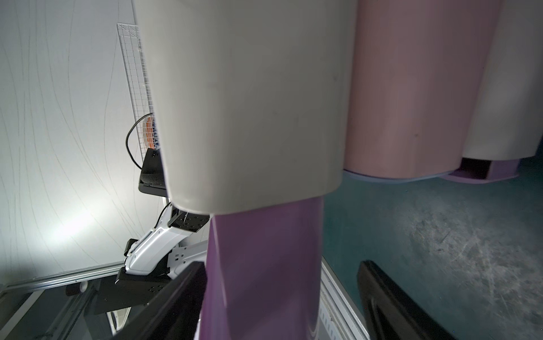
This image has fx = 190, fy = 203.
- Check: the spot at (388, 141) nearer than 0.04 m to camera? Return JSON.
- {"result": false}
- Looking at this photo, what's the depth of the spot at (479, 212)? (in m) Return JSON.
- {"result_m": 0.161}
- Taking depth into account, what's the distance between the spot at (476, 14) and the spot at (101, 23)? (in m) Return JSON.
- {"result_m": 0.796}
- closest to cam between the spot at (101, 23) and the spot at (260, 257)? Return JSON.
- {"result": "spot at (260, 257)"}
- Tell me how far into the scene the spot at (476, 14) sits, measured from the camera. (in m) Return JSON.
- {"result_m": 0.070}
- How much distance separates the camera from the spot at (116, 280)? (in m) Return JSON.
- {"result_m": 0.392}
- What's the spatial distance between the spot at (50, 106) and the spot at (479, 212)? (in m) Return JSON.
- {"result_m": 0.936}
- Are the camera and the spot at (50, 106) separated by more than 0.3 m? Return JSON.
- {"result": true}
